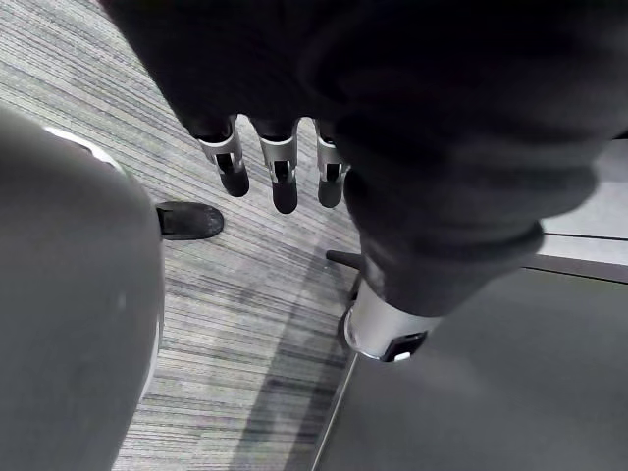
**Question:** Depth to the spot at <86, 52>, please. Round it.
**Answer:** 45cm

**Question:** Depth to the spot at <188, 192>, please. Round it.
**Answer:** 52cm

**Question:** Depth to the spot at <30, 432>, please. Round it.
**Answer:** 9cm

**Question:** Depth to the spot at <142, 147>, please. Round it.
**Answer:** 48cm

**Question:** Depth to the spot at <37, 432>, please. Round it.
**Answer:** 9cm

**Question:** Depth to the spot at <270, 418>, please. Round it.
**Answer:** 65cm

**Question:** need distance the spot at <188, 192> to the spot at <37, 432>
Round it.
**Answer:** 47cm

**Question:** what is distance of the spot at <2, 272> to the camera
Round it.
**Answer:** 9cm

